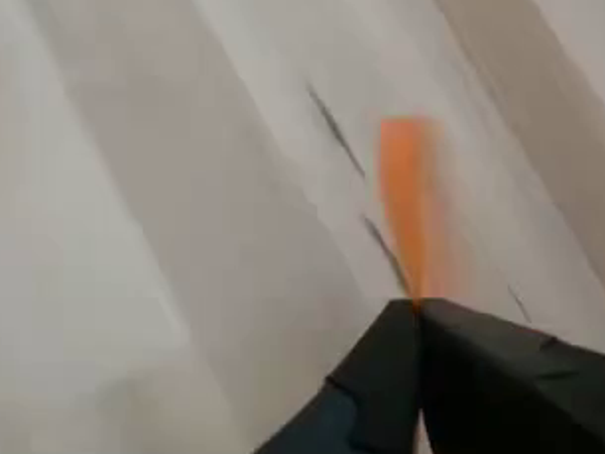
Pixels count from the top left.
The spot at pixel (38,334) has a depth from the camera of 6.5 inches.
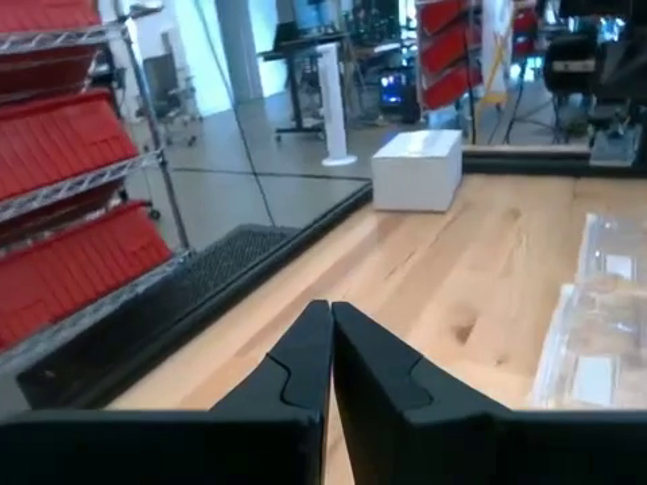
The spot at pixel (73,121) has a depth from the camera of 43.1 inches.
